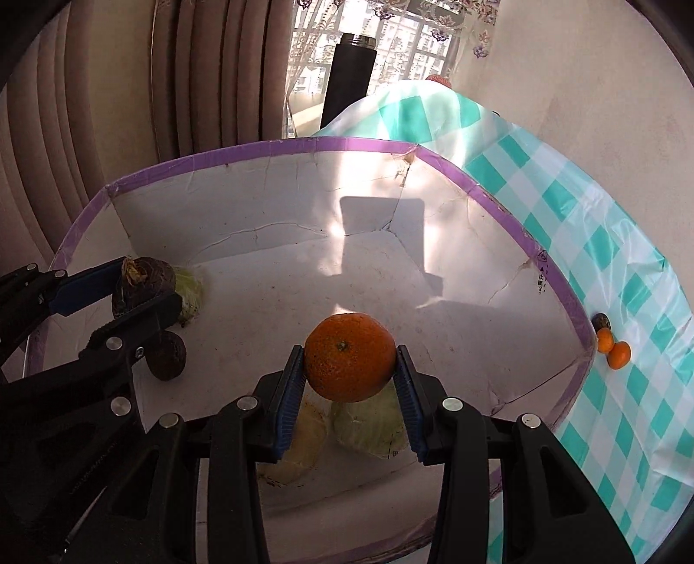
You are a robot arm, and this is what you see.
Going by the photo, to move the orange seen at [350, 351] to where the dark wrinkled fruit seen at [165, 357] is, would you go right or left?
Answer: left
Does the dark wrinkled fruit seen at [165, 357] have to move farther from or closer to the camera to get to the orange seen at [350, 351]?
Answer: closer
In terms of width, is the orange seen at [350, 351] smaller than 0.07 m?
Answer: yep
